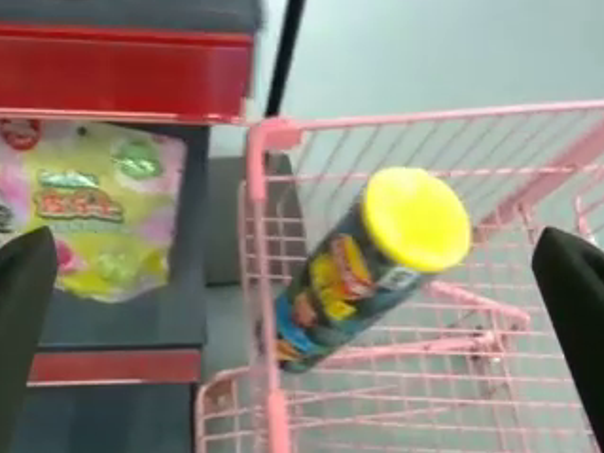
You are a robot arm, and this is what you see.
Query: From the camera, how far is the spot at pixel (415, 410) in cm? Use a full sentence.
Result: In camera coordinates, the spot at pixel (415, 410) has a depth of 112.8cm.
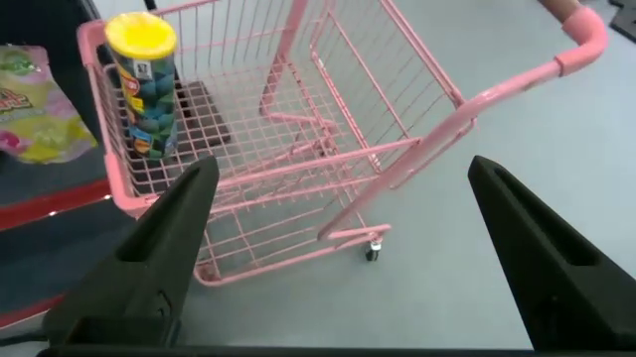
Query: From the camera, how far is the cart located at (417, 144) in cm? Use a full sentence.
Result: In camera coordinates, the cart located at (417, 144) has a depth of 48.4cm.
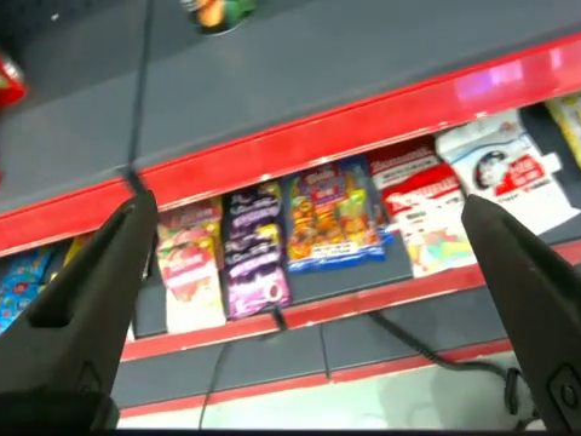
Query: From the camera, how far is the spot at pixel (580, 162) in cm? Use a full sentence.
Result: In camera coordinates, the spot at pixel (580, 162) has a depth of 64.9cm.
